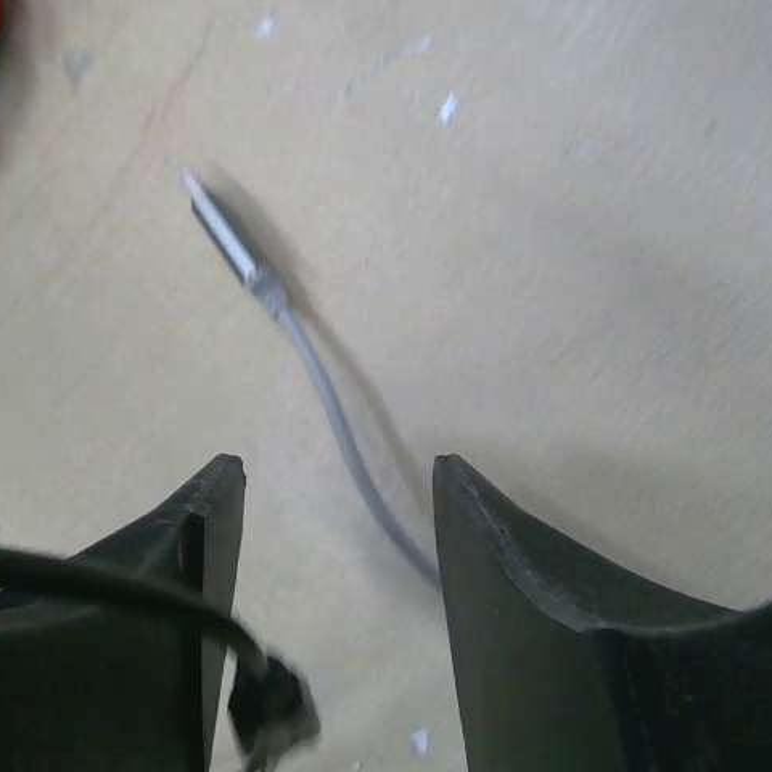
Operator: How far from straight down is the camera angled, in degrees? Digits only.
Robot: 25
